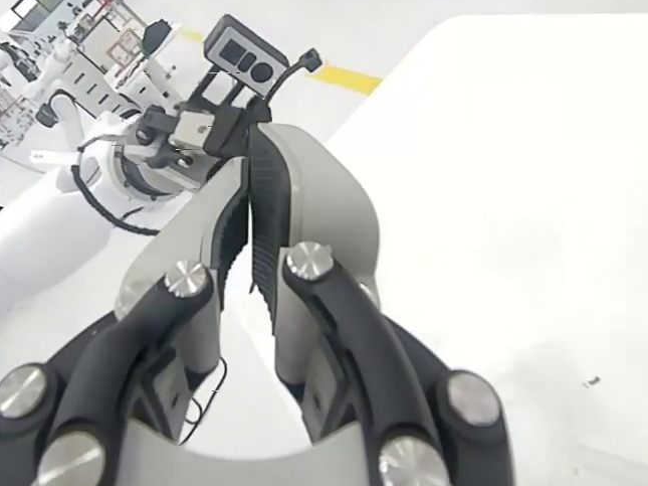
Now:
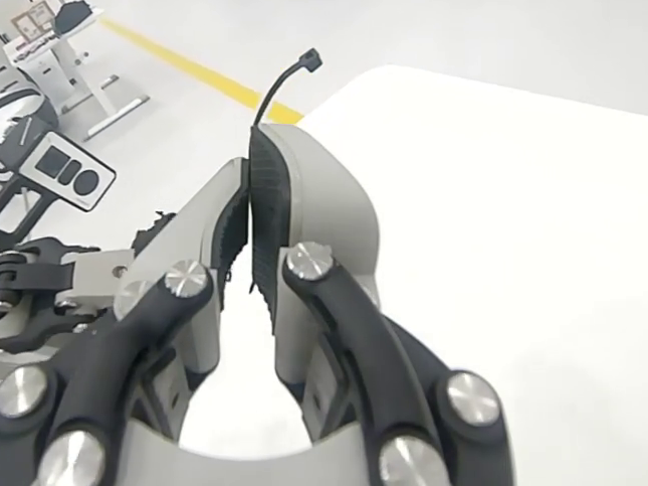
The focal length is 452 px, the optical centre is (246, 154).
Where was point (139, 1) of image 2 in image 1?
[208, 4]
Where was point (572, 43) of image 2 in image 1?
out of view
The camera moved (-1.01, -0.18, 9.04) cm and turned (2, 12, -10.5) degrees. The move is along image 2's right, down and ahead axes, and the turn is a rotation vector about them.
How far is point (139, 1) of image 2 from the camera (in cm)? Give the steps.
Same point in image 1: (208, 4)
Lens distortion: small
Corrected for the turn = (208, 4) rotated by (-2, -12, 10.5) degrees = (139, 3)
Shift in y = 3 - 1 = 2 px, too small to triangulate
Depth ≈ 468.8 cm
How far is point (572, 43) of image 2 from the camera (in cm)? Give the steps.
Same point in image 1: out of view, so can't triangulate
Depth ≈ 165.8 cm
